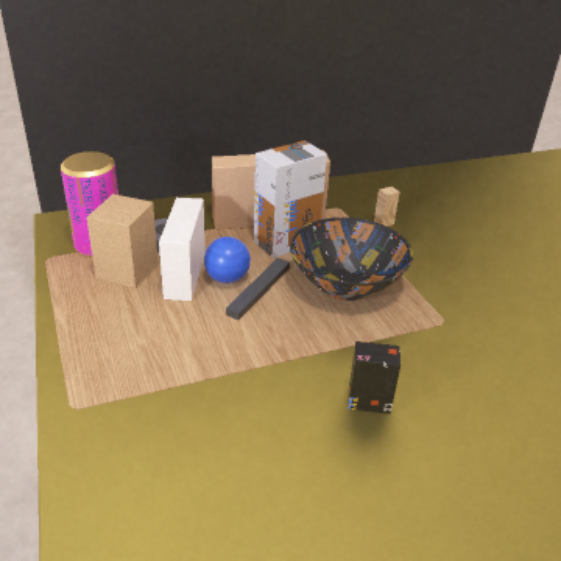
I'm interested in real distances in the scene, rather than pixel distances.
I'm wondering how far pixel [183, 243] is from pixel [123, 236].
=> 0.076m.
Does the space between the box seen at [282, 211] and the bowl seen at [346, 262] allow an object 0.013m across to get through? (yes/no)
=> Yes.
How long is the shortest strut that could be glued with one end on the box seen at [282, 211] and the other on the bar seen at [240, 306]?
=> 0.014m.
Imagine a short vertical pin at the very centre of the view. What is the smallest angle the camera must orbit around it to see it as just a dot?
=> 54°.
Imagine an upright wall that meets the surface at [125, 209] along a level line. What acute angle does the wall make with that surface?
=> 90°.
